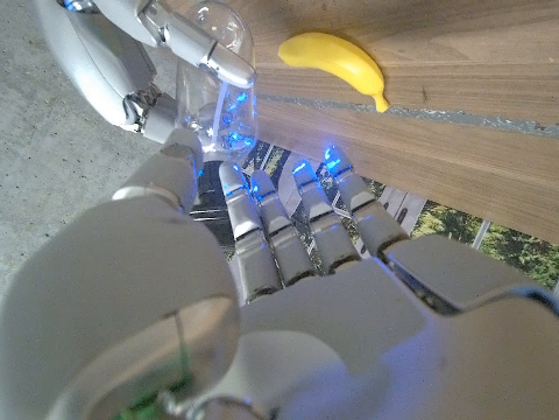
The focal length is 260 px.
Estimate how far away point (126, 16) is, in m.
0.165
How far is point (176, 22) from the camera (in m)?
0.164
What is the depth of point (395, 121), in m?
0.387
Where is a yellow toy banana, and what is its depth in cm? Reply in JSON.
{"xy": [315, 50], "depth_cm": 31.2}
